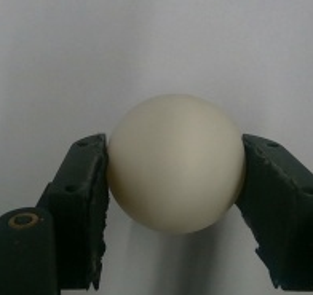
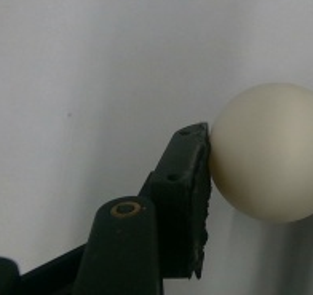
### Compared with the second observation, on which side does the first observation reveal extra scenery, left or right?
Right

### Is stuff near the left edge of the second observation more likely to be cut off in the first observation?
Yes

